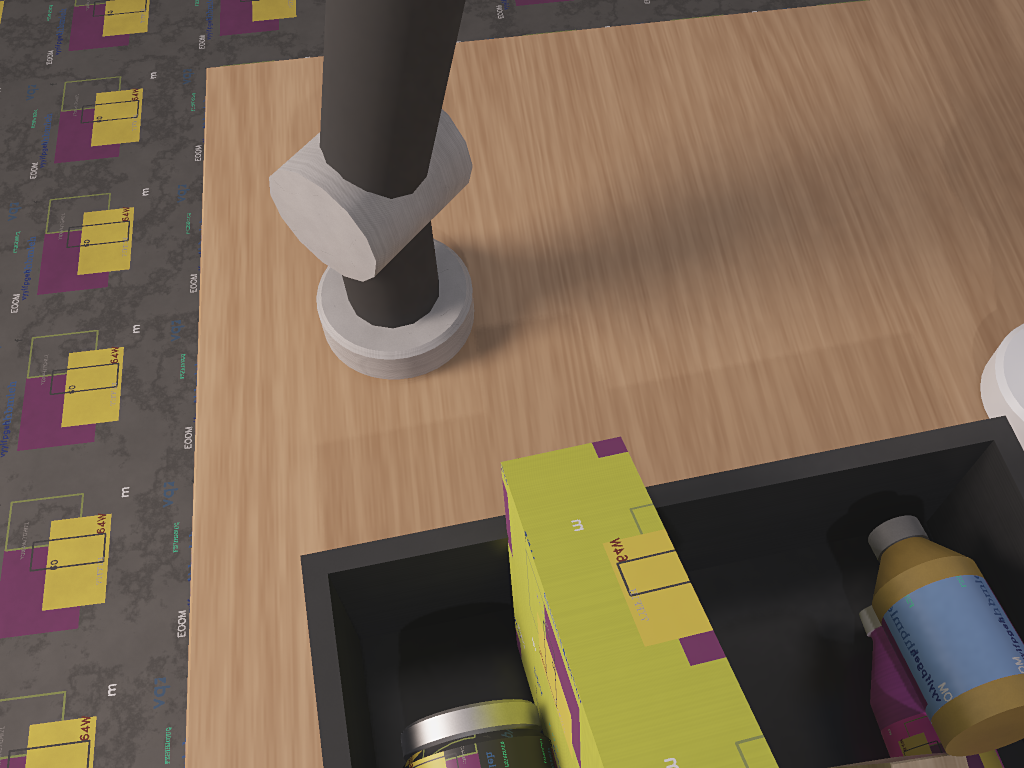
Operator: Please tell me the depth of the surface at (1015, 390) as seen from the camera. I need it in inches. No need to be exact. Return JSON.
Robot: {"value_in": 27}
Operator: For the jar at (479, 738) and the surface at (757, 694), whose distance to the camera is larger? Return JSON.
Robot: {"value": "surface at (757, 694)"}
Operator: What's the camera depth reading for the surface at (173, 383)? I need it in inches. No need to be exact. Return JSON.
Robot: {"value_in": 71}
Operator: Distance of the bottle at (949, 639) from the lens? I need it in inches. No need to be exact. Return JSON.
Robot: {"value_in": 21}
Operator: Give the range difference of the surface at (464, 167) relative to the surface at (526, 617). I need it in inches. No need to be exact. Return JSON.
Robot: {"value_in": 4}
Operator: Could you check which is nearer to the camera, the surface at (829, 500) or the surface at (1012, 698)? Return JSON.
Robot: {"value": "surface at (1012, 698)"}
